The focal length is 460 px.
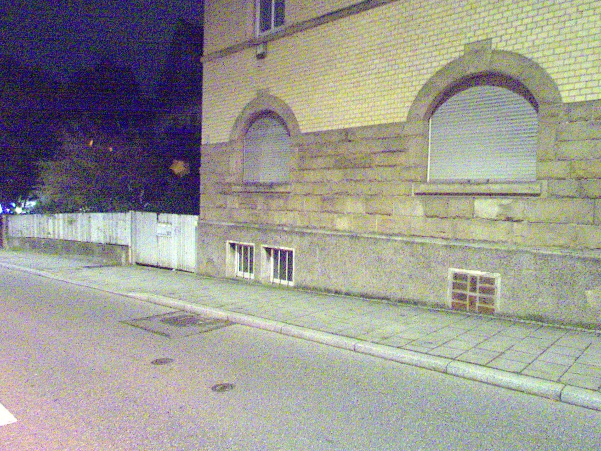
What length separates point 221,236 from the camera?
1049cm

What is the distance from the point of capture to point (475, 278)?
246 inches

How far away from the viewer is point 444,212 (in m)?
6.59

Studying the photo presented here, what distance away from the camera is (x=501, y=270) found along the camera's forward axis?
5.95 m

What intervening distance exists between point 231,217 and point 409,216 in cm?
453

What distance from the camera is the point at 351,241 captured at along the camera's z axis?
7.80 metres

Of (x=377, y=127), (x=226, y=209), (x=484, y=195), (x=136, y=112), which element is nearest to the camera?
(x=484, y=195)

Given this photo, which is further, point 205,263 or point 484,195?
point 205,263

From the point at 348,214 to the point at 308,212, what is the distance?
1.01m

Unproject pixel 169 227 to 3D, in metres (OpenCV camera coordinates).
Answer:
(-3.41, 0.06, 12.33)

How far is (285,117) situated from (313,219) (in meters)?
2.12

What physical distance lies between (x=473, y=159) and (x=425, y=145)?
2.57ft

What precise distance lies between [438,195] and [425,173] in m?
0.46

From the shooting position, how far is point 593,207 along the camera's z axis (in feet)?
17.1

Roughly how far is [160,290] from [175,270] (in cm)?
287

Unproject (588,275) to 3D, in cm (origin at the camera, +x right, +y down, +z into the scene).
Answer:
(341, 57, 521)

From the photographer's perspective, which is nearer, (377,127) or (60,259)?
(377,127)

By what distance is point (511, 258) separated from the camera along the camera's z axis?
586 cm

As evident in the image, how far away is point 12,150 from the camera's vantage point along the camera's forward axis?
110 feet

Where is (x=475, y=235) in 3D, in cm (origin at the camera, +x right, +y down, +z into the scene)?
(245, 14, 626)

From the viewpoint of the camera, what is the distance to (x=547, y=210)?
18.3ft

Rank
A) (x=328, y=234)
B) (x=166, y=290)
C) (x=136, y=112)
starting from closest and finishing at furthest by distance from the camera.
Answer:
(x=328, y=234), (x=166, y=290), (x=136, y=112)

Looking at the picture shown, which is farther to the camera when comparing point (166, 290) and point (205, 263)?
point (205, 263)
